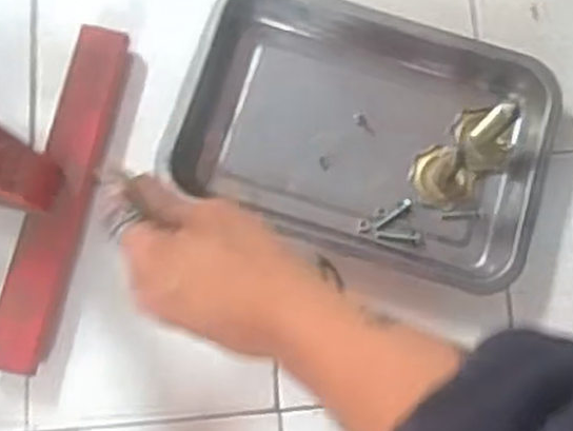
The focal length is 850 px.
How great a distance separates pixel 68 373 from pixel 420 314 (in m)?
0.300

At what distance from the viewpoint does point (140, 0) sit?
0.791 meters

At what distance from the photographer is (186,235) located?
18.40 inches

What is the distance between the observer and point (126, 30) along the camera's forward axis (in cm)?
78.9

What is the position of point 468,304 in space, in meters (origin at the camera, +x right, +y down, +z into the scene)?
(0.148, 0.071, 0.686)

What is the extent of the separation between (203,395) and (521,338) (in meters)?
0.487

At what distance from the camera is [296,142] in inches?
29.87

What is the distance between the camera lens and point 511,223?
72.8 cm

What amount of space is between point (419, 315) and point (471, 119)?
0.181m

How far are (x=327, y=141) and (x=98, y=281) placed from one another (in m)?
0.232

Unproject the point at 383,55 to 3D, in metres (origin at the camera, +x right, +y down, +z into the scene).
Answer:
(0.090, -0.147, 0.764)

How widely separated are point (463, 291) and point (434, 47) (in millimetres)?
216

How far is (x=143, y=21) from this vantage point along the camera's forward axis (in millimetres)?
789

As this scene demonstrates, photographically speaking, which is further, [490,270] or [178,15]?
[178,15]

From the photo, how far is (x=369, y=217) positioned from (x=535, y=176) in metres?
0.148

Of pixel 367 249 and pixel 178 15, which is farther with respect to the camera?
pixel 178 15

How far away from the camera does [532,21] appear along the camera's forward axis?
77.0 centimetres

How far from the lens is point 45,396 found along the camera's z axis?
0.741 metres

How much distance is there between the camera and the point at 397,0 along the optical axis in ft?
2.564

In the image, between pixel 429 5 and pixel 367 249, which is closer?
pixel 367 249

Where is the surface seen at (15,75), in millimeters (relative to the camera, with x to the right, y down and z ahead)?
(-244, -128, 780)
